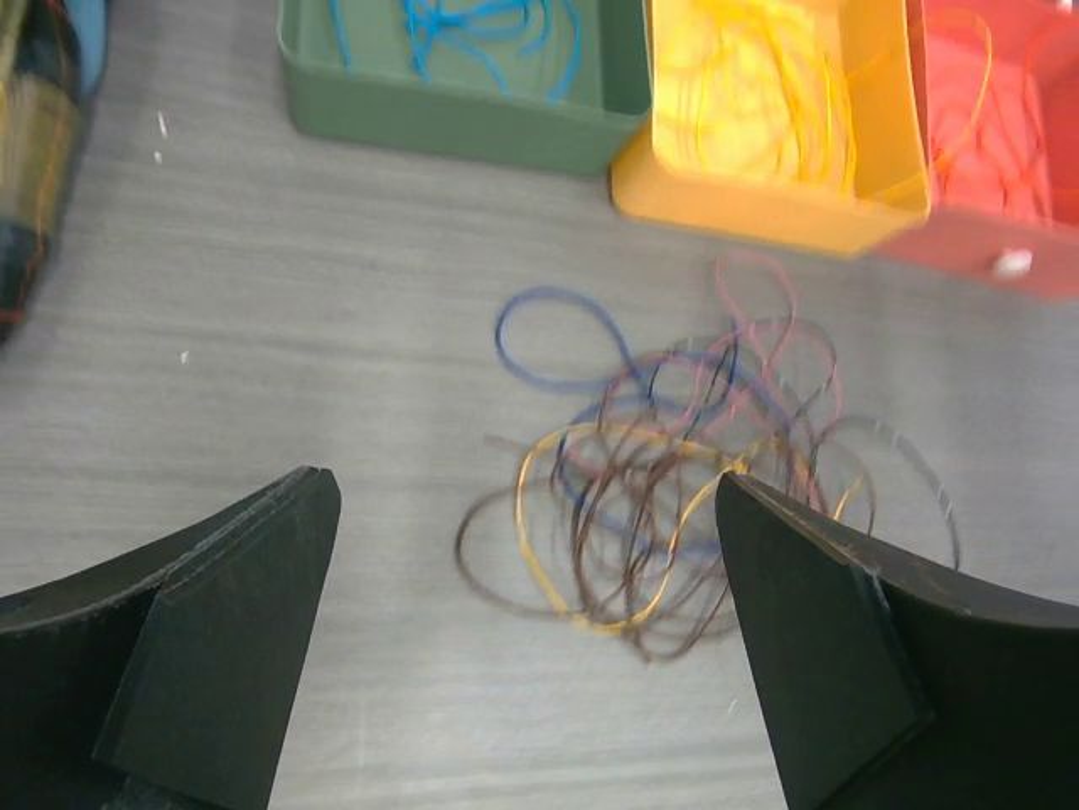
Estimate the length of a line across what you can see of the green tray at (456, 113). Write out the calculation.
Actual size ~ 18.2 cm
Opposite edges: (287, 87), (649, 87)
Apparent size = 649 - 287 = 362 px
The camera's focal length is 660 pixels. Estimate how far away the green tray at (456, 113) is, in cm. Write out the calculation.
Distance from the camera = focal length * actual size / apparent size = 660 * 18.2 / 362 = 33.2 cm
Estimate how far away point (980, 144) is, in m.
0.50
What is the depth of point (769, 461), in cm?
38.5
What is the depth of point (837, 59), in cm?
46.4
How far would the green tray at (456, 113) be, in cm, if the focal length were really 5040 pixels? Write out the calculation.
Distance from the camera = focal length * actual size / apparent size = 5040 * 18.2 / 362 = 253.4 cm
